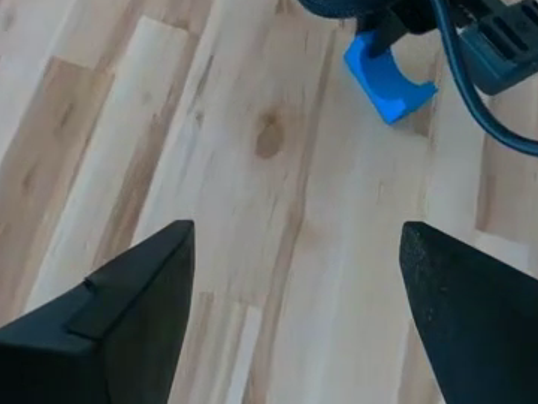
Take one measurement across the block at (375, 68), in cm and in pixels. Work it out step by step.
Actual span ≈ 6.4 cm
Opposite edges: (351, 44), (415, 108)
Apparent span = √((415 - 351)² + (108 - 44)²) = 91 px
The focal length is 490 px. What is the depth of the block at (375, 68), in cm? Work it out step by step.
Distance from the camera = focal length × actual span / apparent span = 490 × 6.4 / 91 = 34.5 cm
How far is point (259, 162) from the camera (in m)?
0.318
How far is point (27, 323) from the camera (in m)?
0.062
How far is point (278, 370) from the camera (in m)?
0.284
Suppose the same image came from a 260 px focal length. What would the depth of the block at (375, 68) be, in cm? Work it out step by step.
Distance from the camera = focal length × actual span / apparent span = 260 × 6.4 / 91 = 18.3 cm
